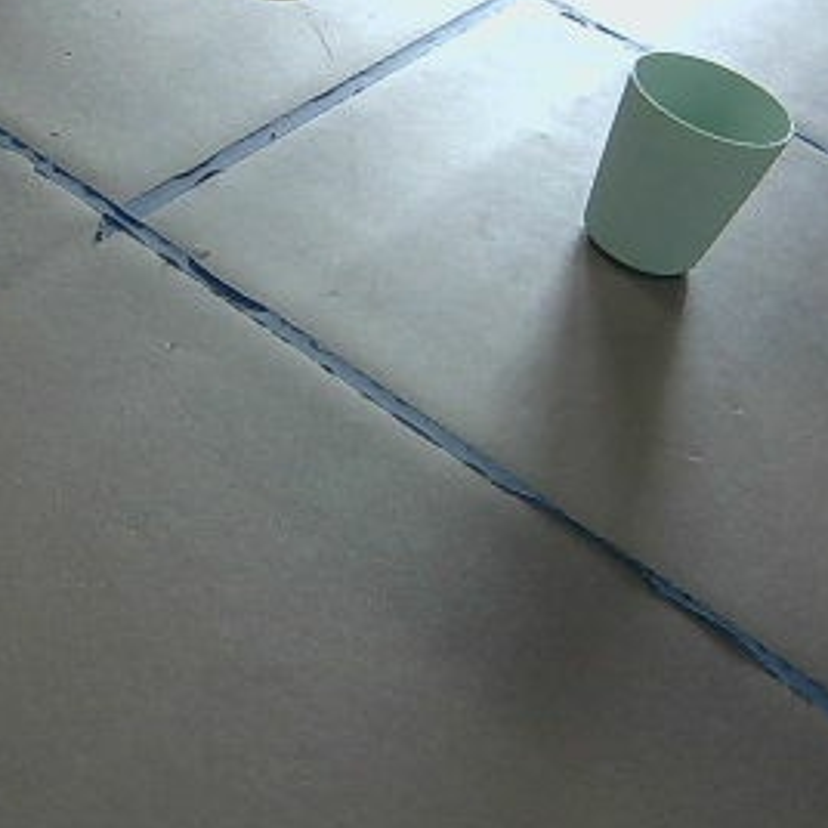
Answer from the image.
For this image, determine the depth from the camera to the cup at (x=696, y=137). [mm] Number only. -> 616
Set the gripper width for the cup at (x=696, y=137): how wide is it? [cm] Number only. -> 6.4
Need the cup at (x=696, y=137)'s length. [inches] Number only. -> 4.1
